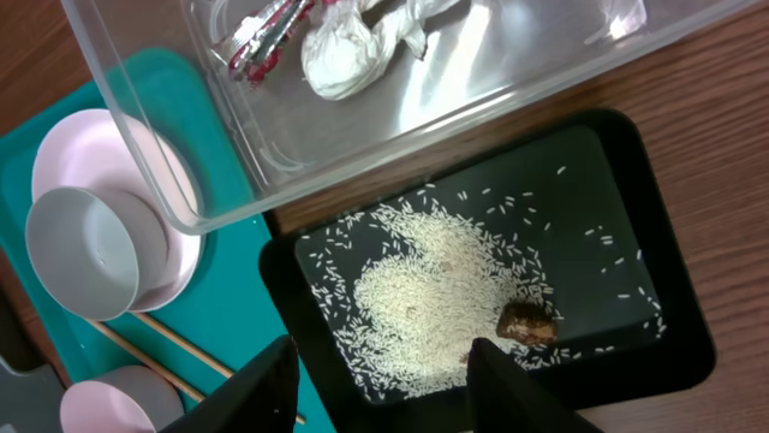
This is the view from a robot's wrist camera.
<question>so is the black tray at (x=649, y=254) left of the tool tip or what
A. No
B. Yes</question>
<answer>A</answer>
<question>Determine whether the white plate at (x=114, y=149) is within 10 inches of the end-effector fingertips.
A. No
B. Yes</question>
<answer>A</answer>
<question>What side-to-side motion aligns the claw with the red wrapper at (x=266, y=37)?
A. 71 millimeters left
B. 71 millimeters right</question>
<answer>A</answer>
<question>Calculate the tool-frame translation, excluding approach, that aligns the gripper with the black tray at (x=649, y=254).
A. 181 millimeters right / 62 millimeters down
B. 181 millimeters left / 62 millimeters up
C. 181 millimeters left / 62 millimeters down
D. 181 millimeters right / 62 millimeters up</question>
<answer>A</answer>
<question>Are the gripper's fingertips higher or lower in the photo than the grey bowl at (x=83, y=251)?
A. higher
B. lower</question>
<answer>B</answer>
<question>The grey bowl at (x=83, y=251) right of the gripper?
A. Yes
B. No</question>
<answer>B</answer>
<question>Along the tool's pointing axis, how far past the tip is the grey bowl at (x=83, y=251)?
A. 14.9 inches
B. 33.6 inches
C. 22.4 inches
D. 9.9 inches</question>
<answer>D</answer>
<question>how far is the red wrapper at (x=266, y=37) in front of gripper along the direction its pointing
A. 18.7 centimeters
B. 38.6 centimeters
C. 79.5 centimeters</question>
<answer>A</answer>
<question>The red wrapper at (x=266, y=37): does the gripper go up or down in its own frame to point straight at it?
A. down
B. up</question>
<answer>B</answer>
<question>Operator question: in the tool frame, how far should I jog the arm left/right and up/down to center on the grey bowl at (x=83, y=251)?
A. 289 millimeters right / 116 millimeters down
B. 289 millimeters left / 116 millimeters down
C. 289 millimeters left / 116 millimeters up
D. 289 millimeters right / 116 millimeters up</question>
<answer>B</answer>
